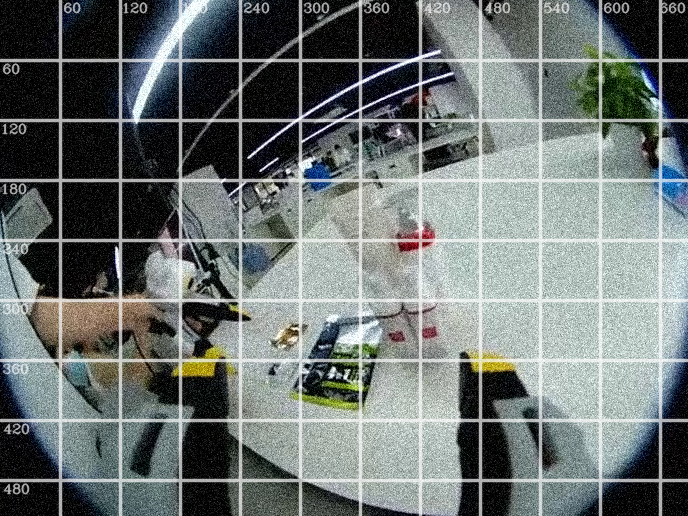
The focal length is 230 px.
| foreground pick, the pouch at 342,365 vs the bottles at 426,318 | The bottles |
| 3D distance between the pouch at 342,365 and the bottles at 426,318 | 5.5 in |
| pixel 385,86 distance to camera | 155.2 in |
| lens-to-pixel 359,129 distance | 179.4 in |
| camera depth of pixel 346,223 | 9.0 in |
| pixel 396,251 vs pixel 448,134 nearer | Pixel 396,251 |
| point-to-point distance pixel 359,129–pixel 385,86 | 49.1 in |
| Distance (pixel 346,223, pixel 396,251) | 2.3 in |
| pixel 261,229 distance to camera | 144.2 in |
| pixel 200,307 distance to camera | 12.1 in |
